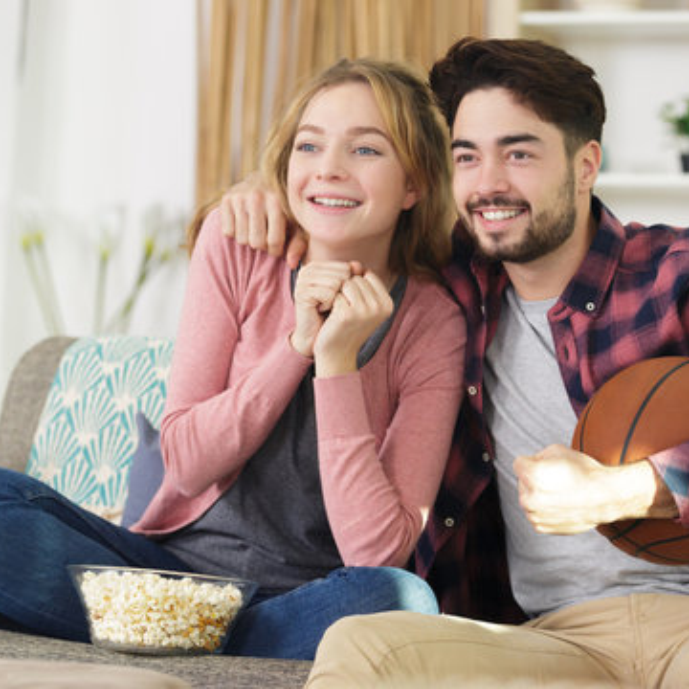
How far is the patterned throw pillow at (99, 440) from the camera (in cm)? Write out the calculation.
Opposite edges: (146, 337), (85, 509)
Real size ~ 33.2 cm
Apparent size = sqrt((146 - 85)**2 + (509 - 337)**2) = 182 px
Focal length ~ 1420 px
Depth = focal length * real size / apparent size = 1420 * 33.2 / 182 = 259.0 cm
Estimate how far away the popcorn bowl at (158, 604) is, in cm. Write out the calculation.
Opposite edges: (72, 582), (248, 597)
Real size ~ 22.4 cm
Apparent size = sqrt((248 - 72)**2 + (597 - 582)**2) = 177 px
Depth = focal length * real size / apparent size = 1420 * 22.4 / 177 = 179.7 cm
